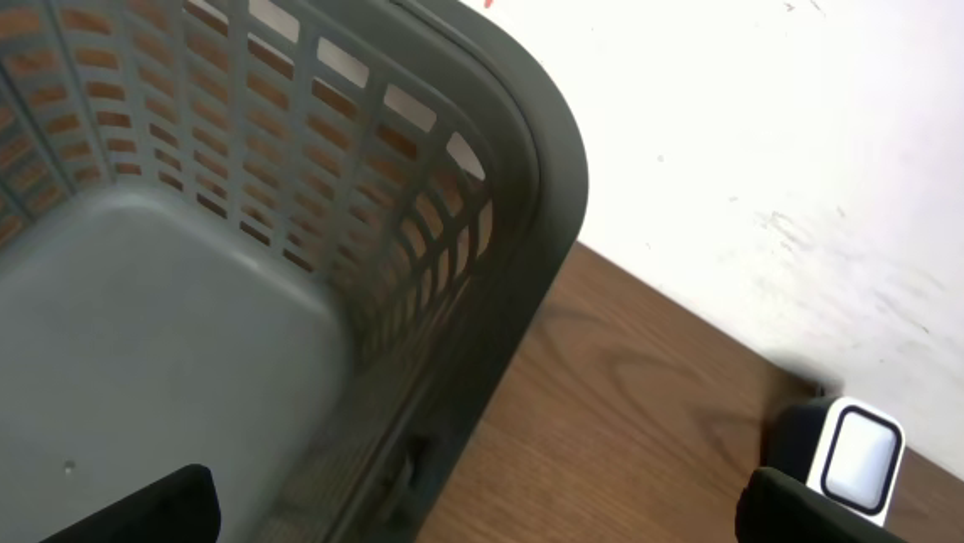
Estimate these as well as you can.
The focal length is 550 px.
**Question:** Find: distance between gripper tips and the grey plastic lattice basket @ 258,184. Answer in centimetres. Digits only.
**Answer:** 30.7

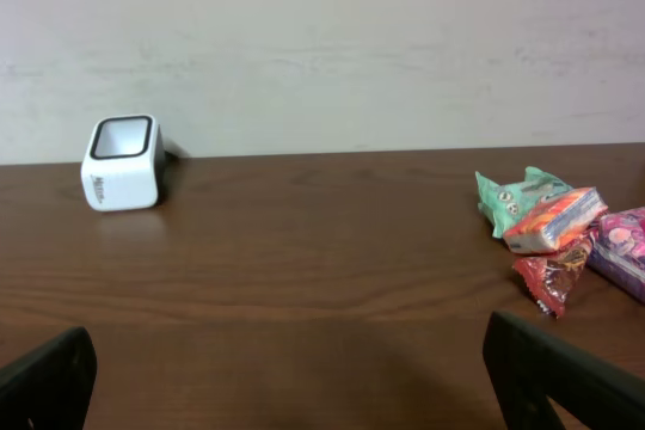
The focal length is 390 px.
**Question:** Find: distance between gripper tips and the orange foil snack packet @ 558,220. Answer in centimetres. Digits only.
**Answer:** 35.9

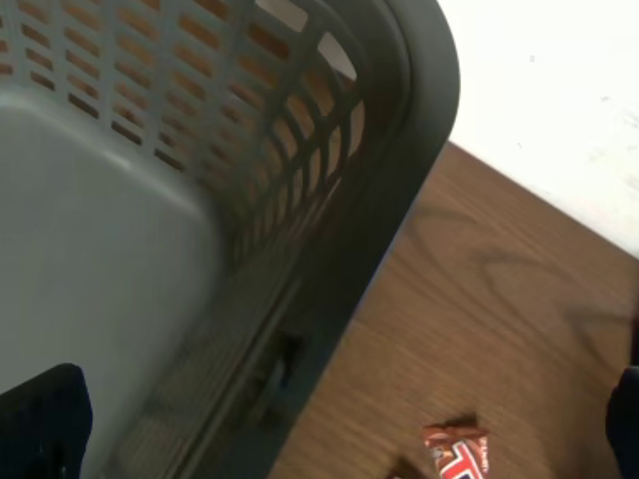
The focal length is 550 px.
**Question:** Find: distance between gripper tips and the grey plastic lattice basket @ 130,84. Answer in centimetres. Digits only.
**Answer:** 30.8

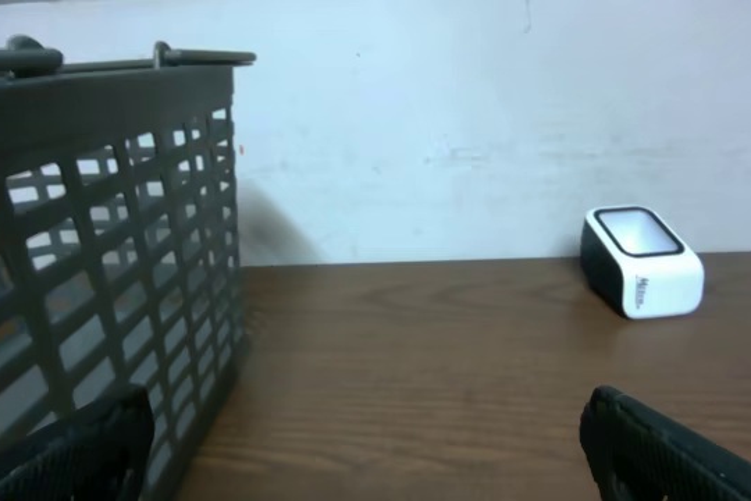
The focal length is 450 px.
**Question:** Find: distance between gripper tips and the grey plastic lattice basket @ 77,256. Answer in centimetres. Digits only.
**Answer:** 15.7

